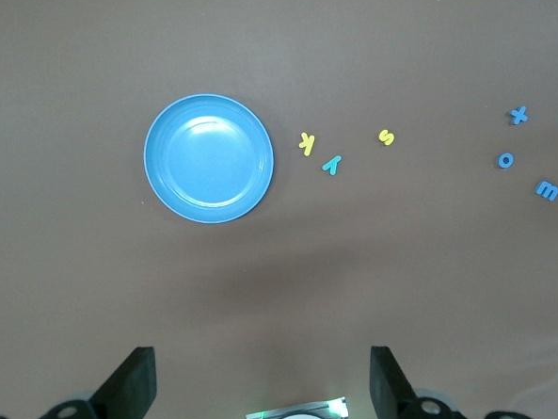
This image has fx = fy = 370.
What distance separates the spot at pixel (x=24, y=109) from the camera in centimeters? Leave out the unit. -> 56.5
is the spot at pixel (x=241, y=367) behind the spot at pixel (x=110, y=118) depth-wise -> Yes
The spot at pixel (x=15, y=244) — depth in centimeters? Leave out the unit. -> 60.6
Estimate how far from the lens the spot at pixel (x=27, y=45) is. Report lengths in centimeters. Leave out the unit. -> 54.7
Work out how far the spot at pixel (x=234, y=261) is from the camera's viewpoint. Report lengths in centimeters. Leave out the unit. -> 62.6
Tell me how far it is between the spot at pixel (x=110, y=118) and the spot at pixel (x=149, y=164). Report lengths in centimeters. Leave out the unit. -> 9.4
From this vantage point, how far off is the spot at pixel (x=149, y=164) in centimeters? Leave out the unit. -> 56.9
